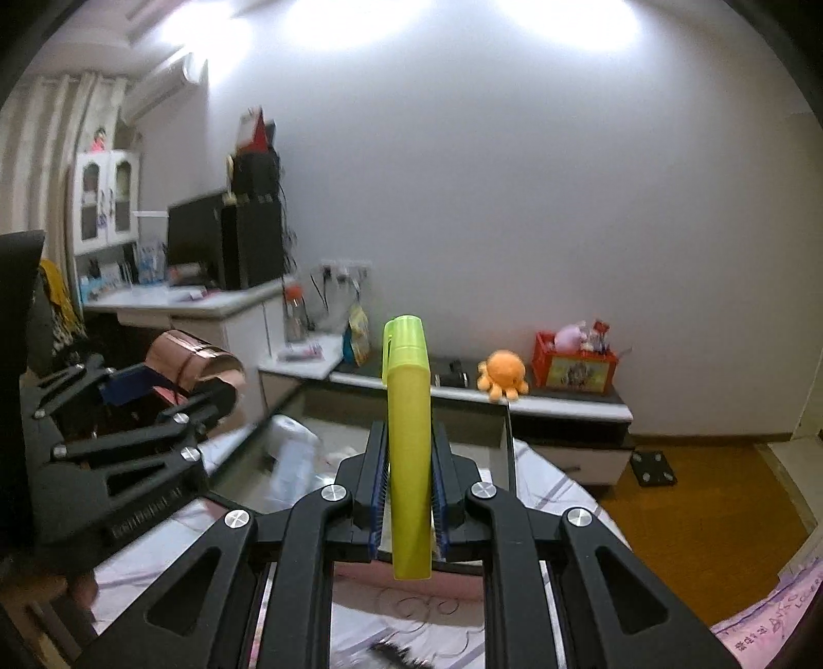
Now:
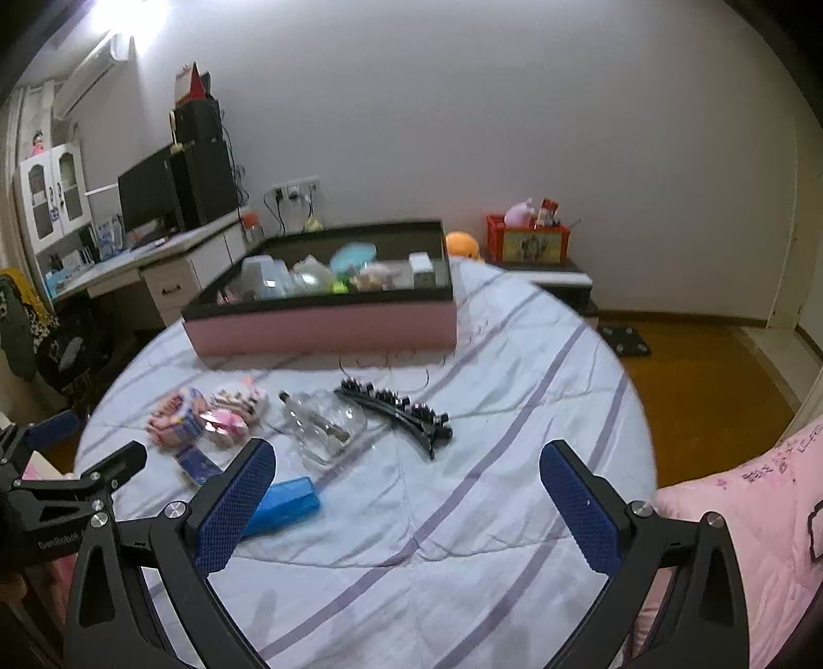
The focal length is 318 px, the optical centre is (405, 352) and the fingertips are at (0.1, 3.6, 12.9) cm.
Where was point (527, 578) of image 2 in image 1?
out of view
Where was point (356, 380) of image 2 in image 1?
[395, 642]
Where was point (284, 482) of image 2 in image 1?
out of view
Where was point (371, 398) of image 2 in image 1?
[407, 664]
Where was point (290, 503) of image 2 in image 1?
out of view
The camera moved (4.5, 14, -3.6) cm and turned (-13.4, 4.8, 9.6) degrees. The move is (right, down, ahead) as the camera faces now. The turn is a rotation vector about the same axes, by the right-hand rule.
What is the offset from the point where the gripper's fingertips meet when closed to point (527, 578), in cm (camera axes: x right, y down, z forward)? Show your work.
Match in image 1: out of view, so can't triangulate
Estimated depth ≈ 11.4 cm
Right of the camera ≈ 5.8 cm
Down from the camera ≈ 10.6 cm
Offset = (right, down, depth) - fingertips = (5.8, 10.6, 11.4) - (0.1, 3.6, 12.9) = (5.7, 7.0, -1.5) cm
Between the fingers? no
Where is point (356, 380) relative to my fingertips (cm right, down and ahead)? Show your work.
Match in image 1: (395, 642)
Lens distortion: too large to triangulate
Estimated depth ≈ 23.3 cm
Right of the camera = (x - centre x) · depth / focal length = (356 - 405) · 23.3 / 318 = -3.6 cm
Down from the camera = (y - centre y) · depth / focal length = (380 - 352) · 23.3 / 318 = 2.1 cm
Offset = (right, down, depth) - fingertips = (-3.6, 2.1, 23.3) - (0.1, 3.6, 12.9) = (-3.7, -1.5, 10.4) cm
Between the fingers? no
